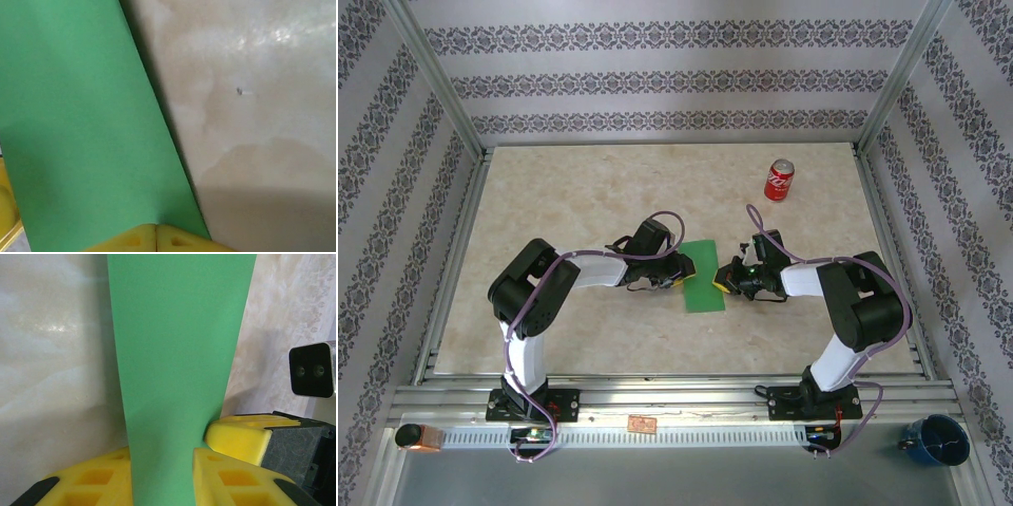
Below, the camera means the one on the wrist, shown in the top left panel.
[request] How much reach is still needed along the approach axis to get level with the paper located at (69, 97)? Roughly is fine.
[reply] 2 cm.
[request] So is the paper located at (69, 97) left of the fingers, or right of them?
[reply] Left.
